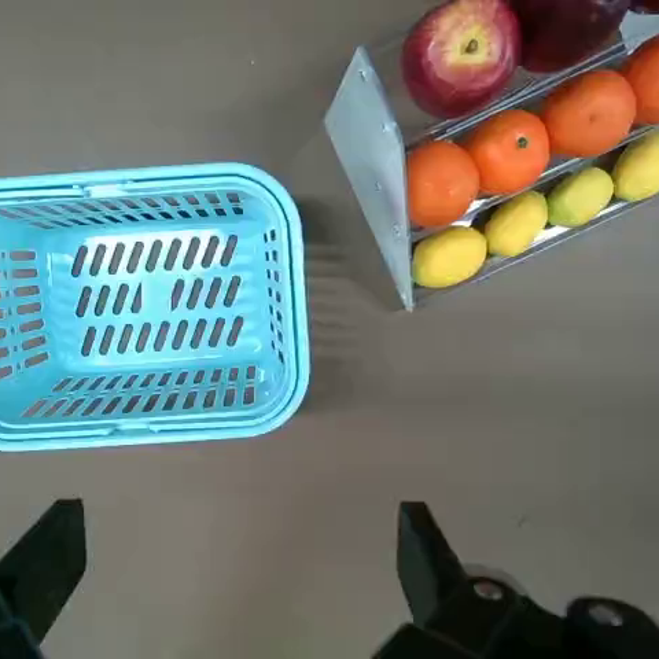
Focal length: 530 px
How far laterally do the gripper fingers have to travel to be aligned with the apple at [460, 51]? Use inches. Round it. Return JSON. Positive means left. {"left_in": -5}
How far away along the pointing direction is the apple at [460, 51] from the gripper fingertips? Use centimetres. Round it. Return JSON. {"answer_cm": 23}
